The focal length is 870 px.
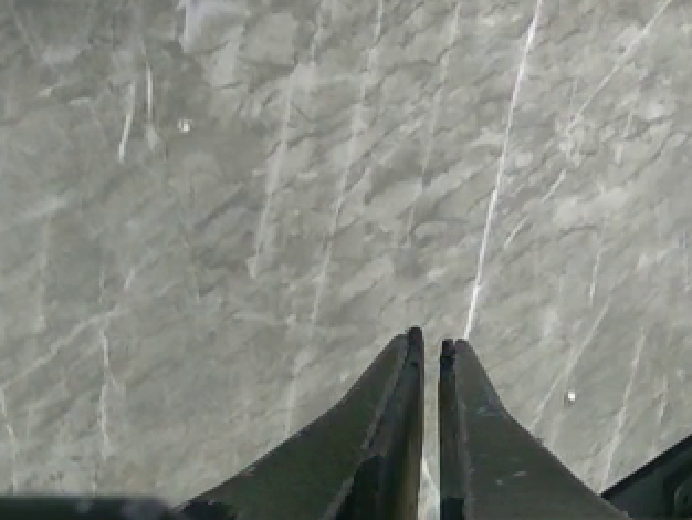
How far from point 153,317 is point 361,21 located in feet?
0.416

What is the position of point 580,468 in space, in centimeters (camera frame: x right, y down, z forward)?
(12.6, 11.2, 45.2)

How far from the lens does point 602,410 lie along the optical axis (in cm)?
45.0

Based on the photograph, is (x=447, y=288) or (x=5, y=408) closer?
(x=5, y=408)

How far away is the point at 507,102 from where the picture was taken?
358 millimetres

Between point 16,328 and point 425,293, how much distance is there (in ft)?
0.515

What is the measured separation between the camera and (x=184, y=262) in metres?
0.305

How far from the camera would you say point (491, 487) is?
0.083 metres

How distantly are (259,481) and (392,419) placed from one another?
0.075ft

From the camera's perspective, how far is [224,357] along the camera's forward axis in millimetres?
322

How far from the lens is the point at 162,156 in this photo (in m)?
0.290

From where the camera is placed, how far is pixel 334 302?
0.341m

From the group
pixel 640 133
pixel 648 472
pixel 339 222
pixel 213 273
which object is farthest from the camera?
pixel 648 472

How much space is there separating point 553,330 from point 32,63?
0.848ft

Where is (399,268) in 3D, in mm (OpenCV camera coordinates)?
(22, 4, 353)

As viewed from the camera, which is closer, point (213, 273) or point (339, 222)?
point (213, 273)

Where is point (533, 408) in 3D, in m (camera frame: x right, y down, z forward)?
(0.093, 0.073, 0.419)

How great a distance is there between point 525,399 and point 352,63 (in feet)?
0.624

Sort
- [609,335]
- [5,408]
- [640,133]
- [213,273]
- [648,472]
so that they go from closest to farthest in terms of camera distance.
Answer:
[5,408]
[213,273]
[640,133]
[609,335]
[648,472]

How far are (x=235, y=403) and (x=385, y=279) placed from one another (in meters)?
0.076

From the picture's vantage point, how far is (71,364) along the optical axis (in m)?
0.295

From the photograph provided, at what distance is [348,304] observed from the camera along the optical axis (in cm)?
34.4
